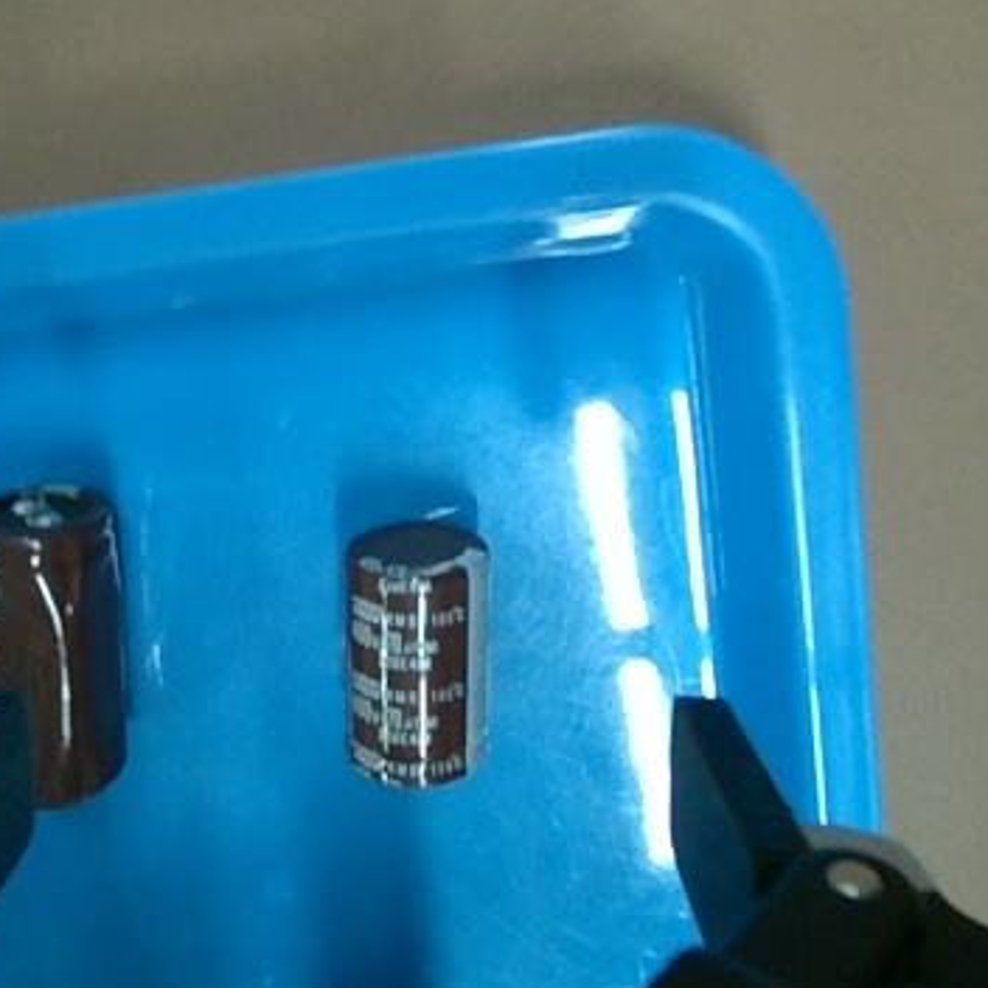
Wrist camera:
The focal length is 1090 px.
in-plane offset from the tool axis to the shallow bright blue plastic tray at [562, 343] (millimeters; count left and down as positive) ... -40, -56
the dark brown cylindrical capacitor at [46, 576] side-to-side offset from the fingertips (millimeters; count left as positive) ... +64
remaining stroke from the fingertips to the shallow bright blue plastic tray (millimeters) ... 68
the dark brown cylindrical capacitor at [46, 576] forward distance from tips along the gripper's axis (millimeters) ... 53
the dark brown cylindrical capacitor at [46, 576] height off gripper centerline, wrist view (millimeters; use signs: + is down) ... -11
